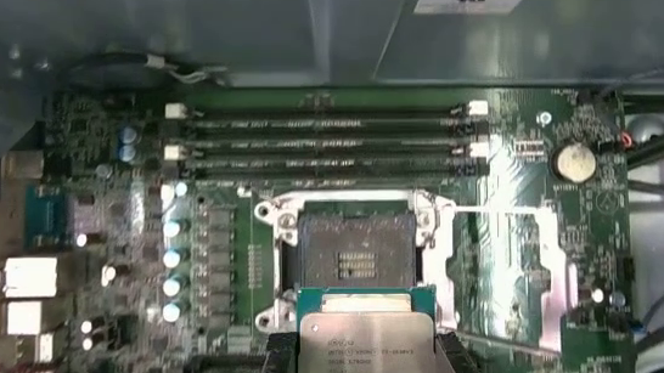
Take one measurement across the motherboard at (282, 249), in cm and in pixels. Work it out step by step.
Real size: about 28.3 cm
Opposite edges: (60, 257), (628, 238)
Size in the image = sqrt((628 - 60)^2 + (257 - 238)^2) = 568 px
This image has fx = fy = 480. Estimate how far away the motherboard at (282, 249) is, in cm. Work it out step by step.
Depth = focal length * real size / size in the image = 480 * 28.3 / 568 = 23.9 cm
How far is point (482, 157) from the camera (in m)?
0.233
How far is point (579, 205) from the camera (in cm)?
25.0
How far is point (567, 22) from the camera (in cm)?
15.8
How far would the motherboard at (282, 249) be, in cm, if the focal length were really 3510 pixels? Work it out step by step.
Depth = focal length * real size / size in the image = 3510 * 28.3 / 568 = 174.9 cm
